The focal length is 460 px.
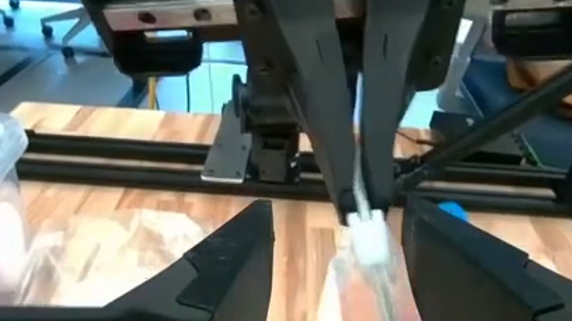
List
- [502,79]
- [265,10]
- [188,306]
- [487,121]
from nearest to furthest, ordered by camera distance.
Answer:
[188,306], [265,10], [487,121], [502,79]

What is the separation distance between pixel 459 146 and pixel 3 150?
1.435ft

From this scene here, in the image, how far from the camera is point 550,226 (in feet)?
1.75

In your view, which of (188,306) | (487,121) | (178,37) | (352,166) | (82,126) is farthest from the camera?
(82,126)

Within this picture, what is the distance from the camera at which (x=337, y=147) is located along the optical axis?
0.11 meters

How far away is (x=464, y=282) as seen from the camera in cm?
7.4

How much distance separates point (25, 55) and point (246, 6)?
292.3 centimetres

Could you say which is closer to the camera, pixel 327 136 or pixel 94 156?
pixel 327 136

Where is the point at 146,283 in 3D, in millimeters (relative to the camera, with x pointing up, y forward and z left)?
(-18, 67, 21)

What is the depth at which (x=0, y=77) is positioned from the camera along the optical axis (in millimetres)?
2337

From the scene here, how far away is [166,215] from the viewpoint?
1.375 feet

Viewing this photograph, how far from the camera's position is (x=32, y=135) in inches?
23.50

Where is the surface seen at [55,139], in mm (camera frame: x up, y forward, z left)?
(28, 587, 300)

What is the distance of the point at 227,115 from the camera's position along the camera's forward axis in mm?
652

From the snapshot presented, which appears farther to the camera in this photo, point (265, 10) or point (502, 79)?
point (502, 79)

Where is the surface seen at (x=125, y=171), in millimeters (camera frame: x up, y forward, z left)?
(-13, 548, 194)

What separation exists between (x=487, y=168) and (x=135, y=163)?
45.2 centimetres

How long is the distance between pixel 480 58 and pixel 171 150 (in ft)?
3.78

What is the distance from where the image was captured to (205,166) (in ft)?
1.82

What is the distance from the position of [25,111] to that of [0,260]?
1.144 feet

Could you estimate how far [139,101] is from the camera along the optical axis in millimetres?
2214

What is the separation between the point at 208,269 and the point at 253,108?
402 mm

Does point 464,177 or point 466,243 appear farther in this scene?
point 464,177
